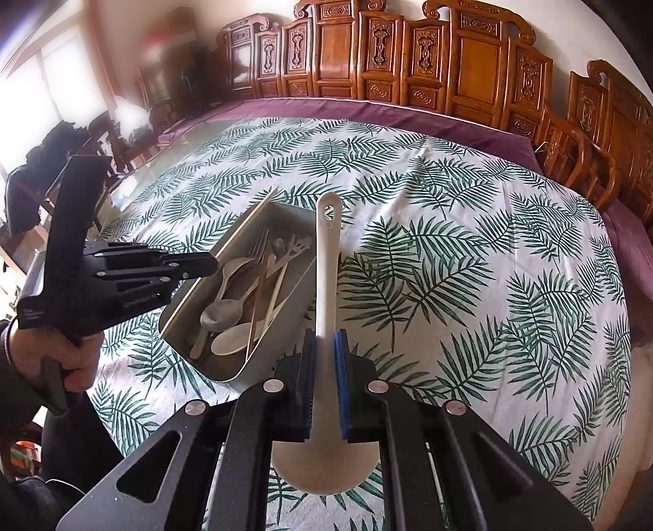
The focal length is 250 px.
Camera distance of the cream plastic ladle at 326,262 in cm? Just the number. 13.5
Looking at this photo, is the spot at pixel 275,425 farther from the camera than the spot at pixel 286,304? No.
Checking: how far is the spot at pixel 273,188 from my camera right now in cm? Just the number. 42.0
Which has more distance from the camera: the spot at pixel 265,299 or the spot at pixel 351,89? spot at pixel 351,89
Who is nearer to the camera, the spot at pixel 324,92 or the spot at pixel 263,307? spot at pixel 263,307
